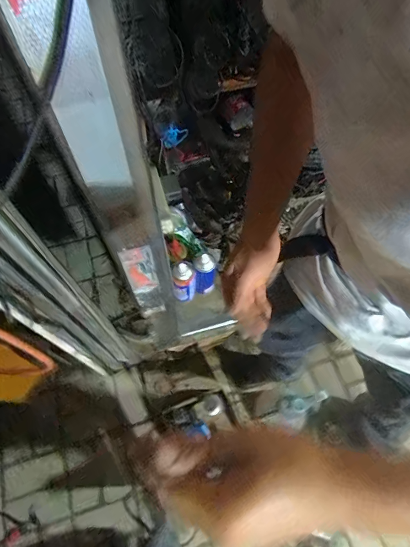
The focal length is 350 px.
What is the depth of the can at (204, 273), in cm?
99.9
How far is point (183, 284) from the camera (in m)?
0.959
